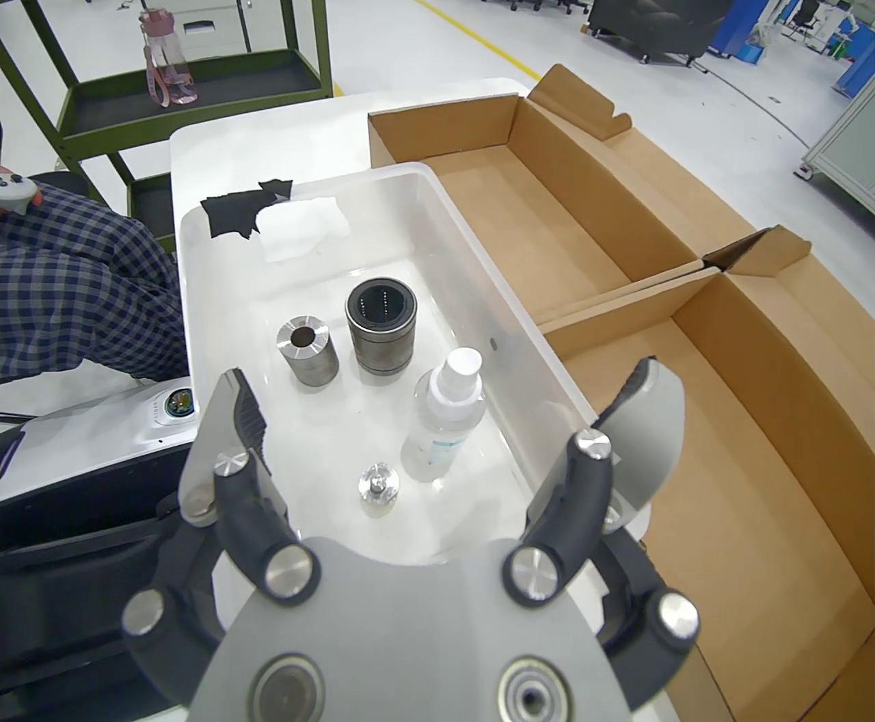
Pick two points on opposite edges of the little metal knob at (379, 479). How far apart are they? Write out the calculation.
Real size: about 2.8 cm
Opposite edges: (374, 504), (384, 462)
Size in the image = sqrt((384 - 374)^2 + (504 - 462)^2) = 43 px
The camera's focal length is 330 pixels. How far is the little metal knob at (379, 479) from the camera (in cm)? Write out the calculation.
Depth = focal length * real size / size in the image = 330 * 2.8 / 43 = 21.5 cm
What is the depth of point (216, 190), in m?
0.397
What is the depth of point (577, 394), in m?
0.179
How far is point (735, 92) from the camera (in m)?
2.656
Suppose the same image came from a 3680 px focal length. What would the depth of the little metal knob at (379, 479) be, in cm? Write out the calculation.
Depth = focal length * real size / size in the image = 3680 * 2.8 / 43 = 239.6 cm
